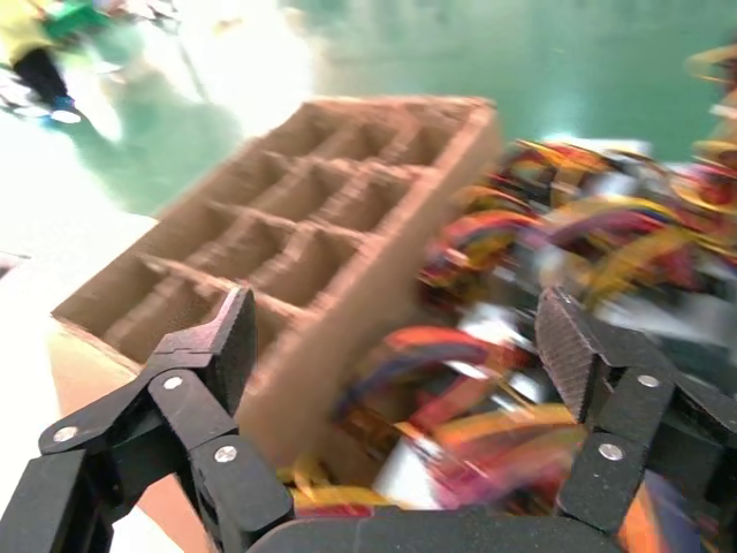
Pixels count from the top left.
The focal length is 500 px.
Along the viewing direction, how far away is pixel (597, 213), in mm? Estimated at 269 millimeters.
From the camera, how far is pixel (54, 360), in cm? Its depth is about 42.6 centimeters.
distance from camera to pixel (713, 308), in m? Approximately 0.303 meters.
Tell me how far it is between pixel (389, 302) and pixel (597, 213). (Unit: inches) It comes to 6.6 inches.
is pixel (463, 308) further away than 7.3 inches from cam yes
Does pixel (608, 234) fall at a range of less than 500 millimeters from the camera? yes
